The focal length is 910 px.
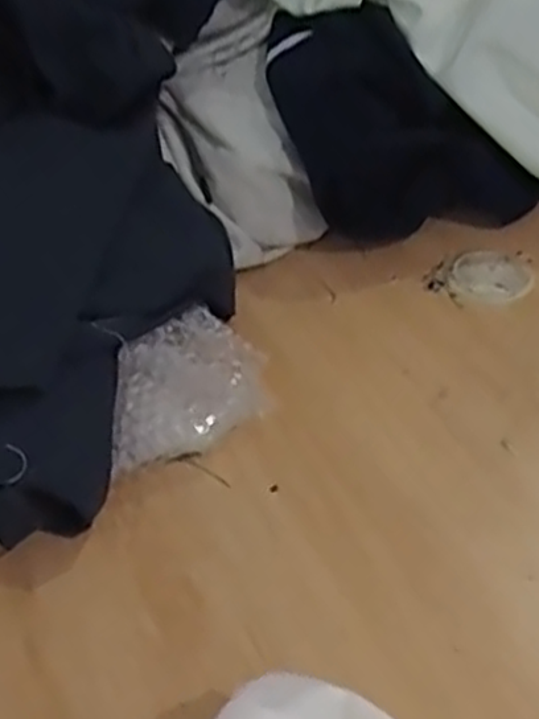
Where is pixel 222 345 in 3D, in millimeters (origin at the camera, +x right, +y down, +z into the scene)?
(-31, -9, 598)

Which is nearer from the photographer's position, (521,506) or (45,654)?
(45,654)

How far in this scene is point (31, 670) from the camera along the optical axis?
479mm

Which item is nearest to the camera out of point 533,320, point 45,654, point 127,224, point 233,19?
point 45,654

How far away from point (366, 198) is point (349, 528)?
0.303 m

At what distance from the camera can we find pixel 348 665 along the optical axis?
0.475 m

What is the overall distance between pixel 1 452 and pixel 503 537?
0.289 m

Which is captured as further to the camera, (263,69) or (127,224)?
(263,69)

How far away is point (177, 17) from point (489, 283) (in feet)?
1.073

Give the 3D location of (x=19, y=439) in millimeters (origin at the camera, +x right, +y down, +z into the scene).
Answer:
(-140, 44, 515)

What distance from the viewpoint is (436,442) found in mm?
583

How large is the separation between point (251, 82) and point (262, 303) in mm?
181

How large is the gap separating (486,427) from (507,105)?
0.262m

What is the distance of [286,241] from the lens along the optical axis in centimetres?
72.8

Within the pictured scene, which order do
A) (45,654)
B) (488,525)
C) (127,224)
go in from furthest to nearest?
(127,224), (488,525), (45,654)

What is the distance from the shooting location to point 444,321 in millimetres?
667

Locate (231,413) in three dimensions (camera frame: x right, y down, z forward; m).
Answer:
(-0.024, 0.034, 0.580)

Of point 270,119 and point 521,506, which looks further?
point 270,119

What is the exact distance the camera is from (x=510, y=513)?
1.773 ft

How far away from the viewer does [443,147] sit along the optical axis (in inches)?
28.30

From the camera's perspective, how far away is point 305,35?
28.25 inches

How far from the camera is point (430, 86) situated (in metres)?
0.702

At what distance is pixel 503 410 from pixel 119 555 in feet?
0.871
